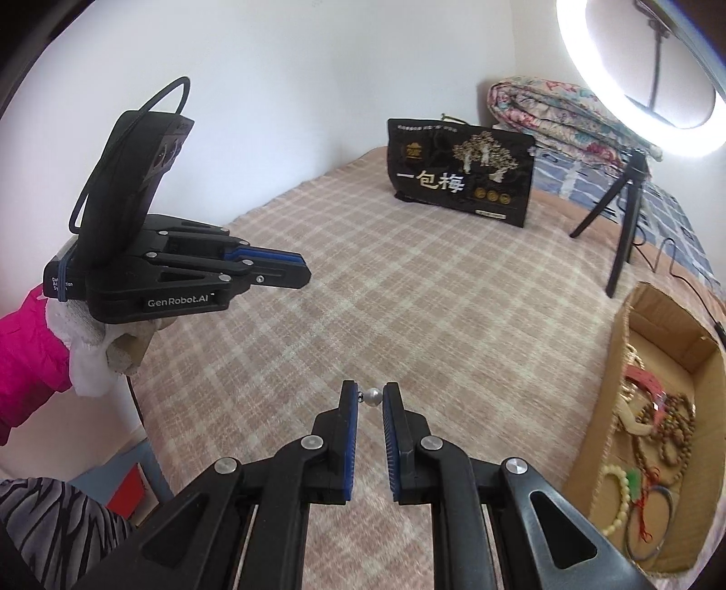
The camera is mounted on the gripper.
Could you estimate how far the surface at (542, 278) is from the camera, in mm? 291mm
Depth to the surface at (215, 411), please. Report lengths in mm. 226mm
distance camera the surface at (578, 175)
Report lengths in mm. 592mm
